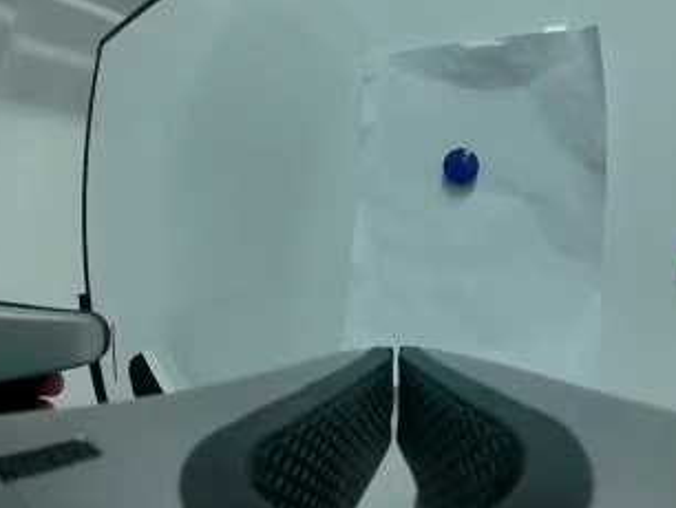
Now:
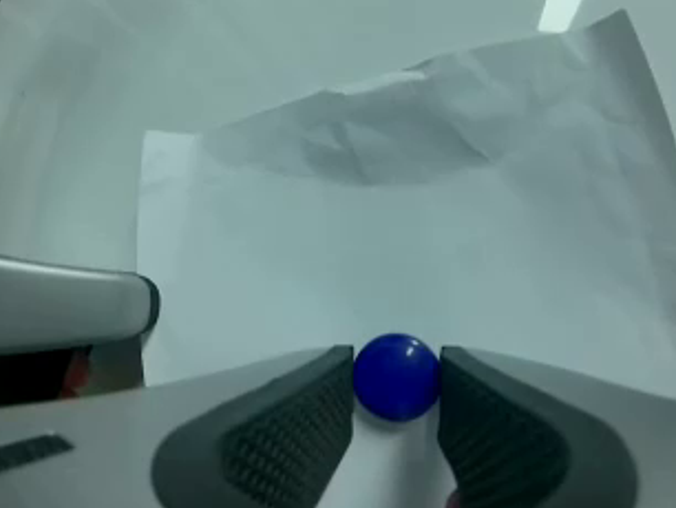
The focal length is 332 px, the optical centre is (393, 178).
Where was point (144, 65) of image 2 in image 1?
[298, 67]
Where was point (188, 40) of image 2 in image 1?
[322, 49]
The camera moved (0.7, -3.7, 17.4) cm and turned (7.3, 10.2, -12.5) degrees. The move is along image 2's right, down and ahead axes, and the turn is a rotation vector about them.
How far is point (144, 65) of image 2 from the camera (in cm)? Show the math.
Match in image 1: (298, 67)
Lens distortion: too large to triangulate
Estimated depth ≈ 16.8 cm
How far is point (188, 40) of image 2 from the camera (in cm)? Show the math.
Match in image 1: (322, 49)
Lens distortion: too large to triangulate
Estimated depth ≈ 16.6 cm
